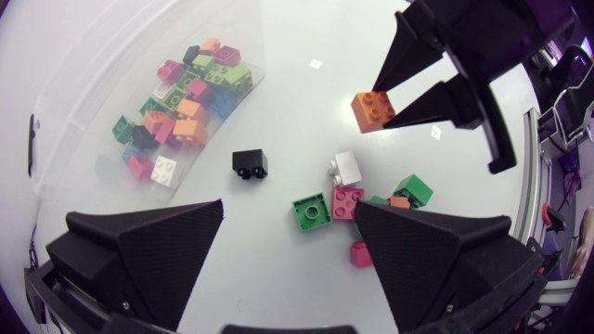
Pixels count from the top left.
The lone black brick located at 250,164 — depth?
=> 0.205 m.
How wide must the gripper open to fit around the lone black brick located at 250,164?
=> 0.035 m.
